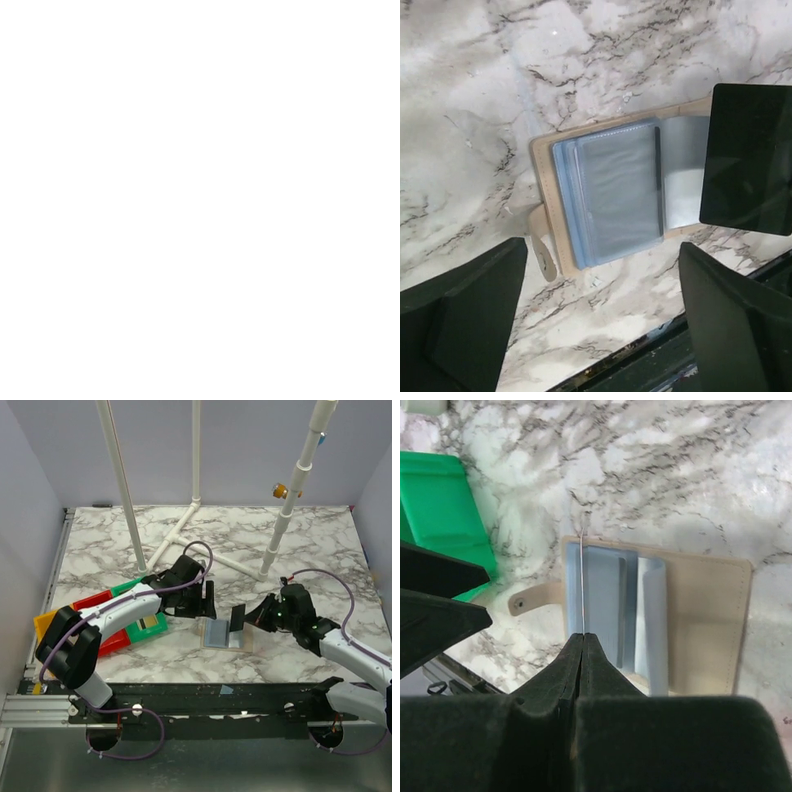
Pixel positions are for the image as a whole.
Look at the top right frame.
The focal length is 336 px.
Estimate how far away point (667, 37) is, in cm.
20.7
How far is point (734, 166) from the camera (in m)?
0.185
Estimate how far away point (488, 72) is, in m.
0.172
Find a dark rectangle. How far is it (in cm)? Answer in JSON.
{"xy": [765, 157], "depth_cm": 17.8}
